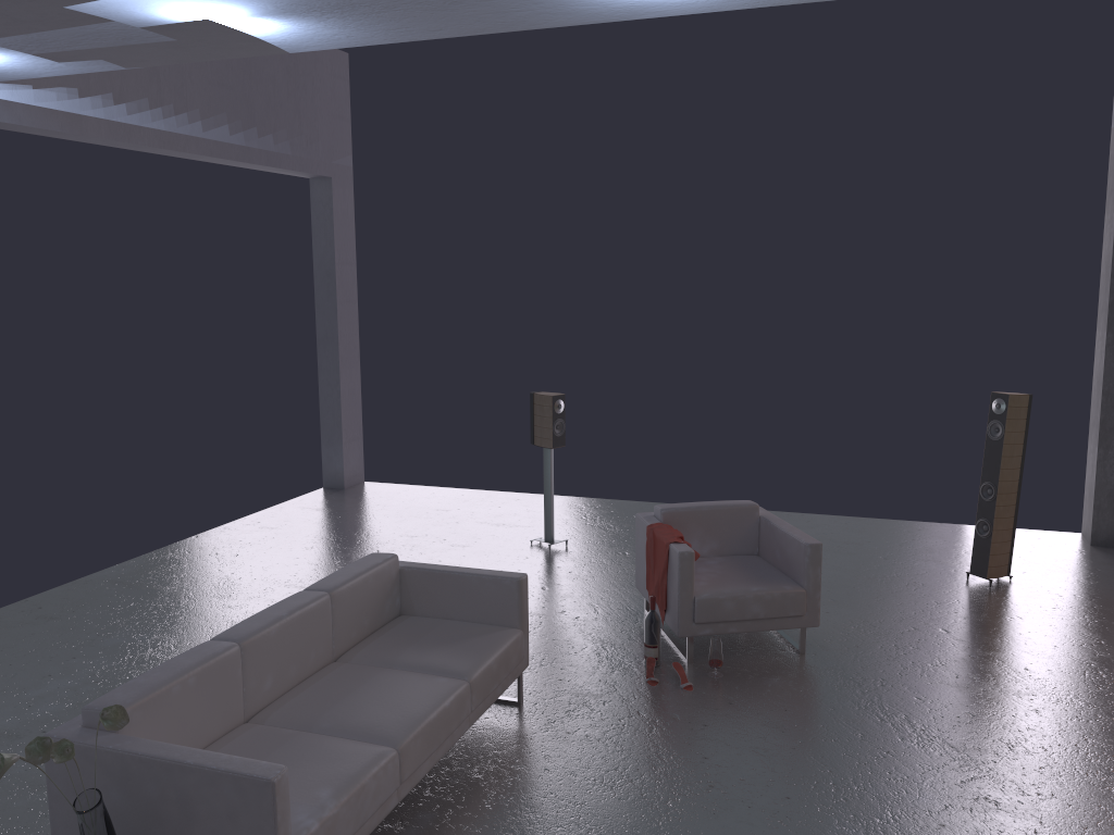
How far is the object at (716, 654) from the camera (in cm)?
577.4
